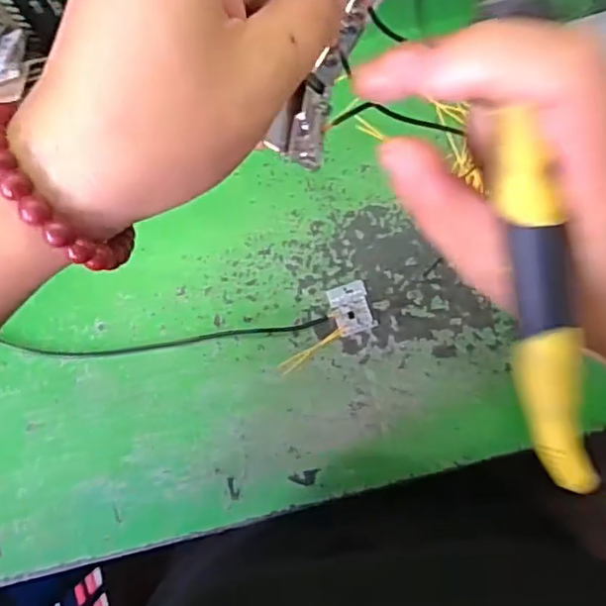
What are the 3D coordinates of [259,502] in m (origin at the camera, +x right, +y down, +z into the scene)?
(-0.027, 0.126, 0.406)

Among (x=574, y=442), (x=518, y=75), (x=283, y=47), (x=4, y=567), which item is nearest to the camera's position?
(x=518, y=75)

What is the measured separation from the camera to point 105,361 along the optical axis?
42.0cm

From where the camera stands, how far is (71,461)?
0.413 m

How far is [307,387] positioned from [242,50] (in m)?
0.275

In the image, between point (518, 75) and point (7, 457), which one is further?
point (7, 457)

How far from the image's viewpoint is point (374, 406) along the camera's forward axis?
16.24 inches

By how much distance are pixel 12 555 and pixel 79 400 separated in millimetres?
103

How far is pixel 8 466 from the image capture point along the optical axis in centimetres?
41.1

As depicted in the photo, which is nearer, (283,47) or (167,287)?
(283,47)

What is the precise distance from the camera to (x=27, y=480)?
410 millimetres

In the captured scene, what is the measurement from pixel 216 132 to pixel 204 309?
263mm

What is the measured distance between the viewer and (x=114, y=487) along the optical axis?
40.9 centimetres

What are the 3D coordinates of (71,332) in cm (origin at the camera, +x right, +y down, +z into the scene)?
(-15.1, 1.9, 41.9)

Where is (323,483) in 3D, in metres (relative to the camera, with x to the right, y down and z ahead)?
(0.013, 0.114, 0.407)

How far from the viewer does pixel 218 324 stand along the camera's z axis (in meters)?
0.422

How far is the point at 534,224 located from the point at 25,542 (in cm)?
37.3

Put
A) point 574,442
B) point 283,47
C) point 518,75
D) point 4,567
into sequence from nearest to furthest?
point 518,75 < point 283,47 < point 574,442 < point 4,567

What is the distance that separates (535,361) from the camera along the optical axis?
0.188 m

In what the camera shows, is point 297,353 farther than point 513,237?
Yes

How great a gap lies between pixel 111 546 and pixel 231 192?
24.0 cm

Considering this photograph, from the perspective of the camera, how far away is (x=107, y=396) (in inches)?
16.51
